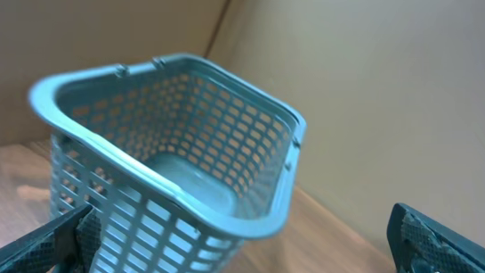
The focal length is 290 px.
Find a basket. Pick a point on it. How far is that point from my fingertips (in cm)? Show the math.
Where the fingertips would meet: at (241, 219), depth ≈ 9.5 cm
Basket: at (177, 141), depth ≈ 70.8 cm
Ahead = object depth − fingertip depth = 70.8 − 9.5 = 61.3 cm
Right of the fingertips ≈ -16.3 cm
Down from the fingertips ≈ 2.6 cm
Straight-line distance = √(ahead² + right² + down²) = √(61.3² + (-16.3)² + 2.6²) = 63.5 cm
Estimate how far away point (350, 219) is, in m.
0.876
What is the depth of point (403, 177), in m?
0.787
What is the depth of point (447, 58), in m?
0.702
